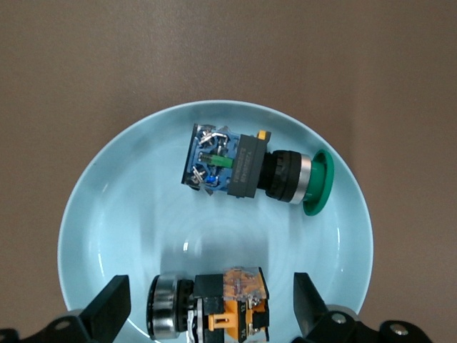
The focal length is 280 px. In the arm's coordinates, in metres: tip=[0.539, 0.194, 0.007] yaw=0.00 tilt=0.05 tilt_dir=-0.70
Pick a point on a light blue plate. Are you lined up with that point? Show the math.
Light blue plate: at (136, 223)
Where the gripper would land: (213, 279)
Error right in the picture ≈ -0.049 m
Error up in the picture ≈ 0.031 m
Picture right, in the arm's axes = (cos(yaw), sin(yaw)) = (cos(0.00), sin(0.00)) = (1.000, 0.000)
Picture up, in the arm's axes = (-sin(yaw), cos(yaw)) = (0.000, 1.000)
Move = error right × picture right + error up × picture up = -0.049 × (1.000, 0.000) + 0.031 × (0.000, 1.000) = (-0.049, 0.031) m
Goal = tip + move = (0.539, 0.194) + (-0.049, 0.031) = (0.490, 0.225) m
Distance to move = √((-0.049)² + 0.031²) = 0.058 m
Lined up (within 0.02 m)? 0.058 ≥ 0.02, so no
